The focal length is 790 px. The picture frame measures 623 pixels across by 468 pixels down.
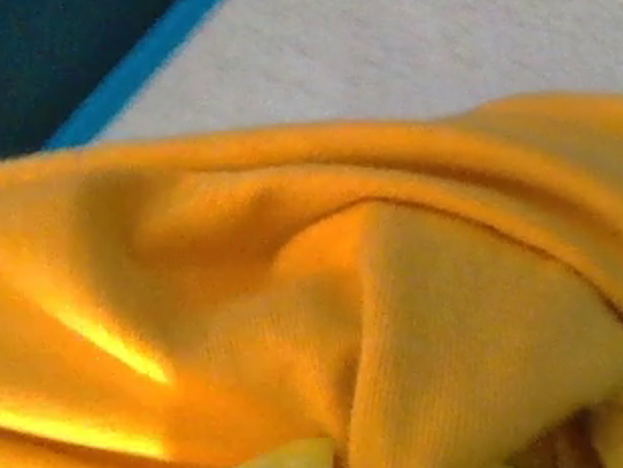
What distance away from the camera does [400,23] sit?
591mm

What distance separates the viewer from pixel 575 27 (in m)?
0.50

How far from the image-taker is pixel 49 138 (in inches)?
29.96

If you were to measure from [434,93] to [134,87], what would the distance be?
324 millimetres

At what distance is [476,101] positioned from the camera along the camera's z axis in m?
0.51

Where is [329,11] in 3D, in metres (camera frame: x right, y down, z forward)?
(0.015, -0.185, 0.644)

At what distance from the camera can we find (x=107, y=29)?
75.7 centimetres

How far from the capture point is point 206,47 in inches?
27.73

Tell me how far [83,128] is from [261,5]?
201 mm

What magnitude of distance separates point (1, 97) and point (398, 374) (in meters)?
0.71

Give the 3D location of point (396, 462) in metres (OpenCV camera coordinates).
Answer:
(0.008, 0.022, 0.076)

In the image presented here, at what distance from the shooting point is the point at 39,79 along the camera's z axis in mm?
735

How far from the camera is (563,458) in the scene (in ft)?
0.30

